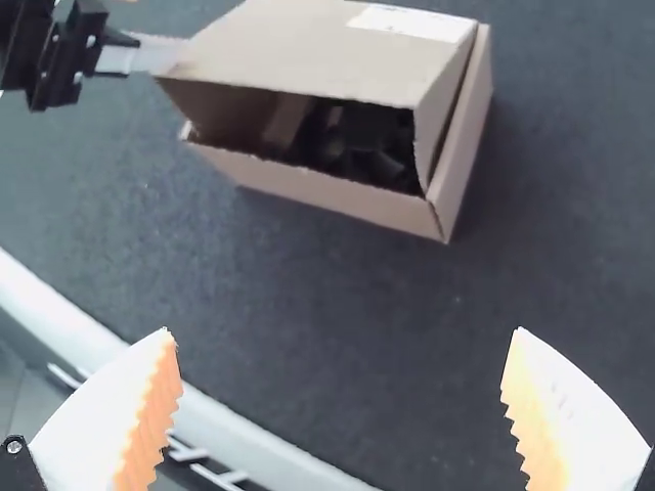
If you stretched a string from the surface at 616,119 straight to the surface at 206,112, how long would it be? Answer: approx 300 mm
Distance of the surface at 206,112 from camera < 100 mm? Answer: nope
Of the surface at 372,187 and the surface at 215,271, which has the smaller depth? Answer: Pretty sure it's the surface at 372,187.
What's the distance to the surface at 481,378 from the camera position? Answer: Somewhere near 350 mm.
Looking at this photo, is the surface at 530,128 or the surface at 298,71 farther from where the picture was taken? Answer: Looks like the surface at 530,128.
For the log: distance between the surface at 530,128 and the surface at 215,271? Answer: Just about 259 mm.
